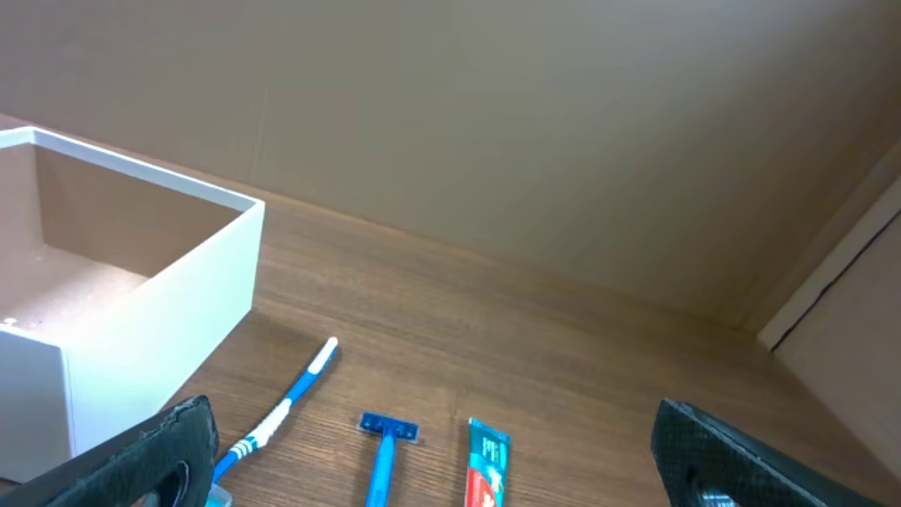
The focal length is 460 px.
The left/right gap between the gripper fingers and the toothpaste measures 30 millimeters right.
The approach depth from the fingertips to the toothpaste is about 169 millimeters.
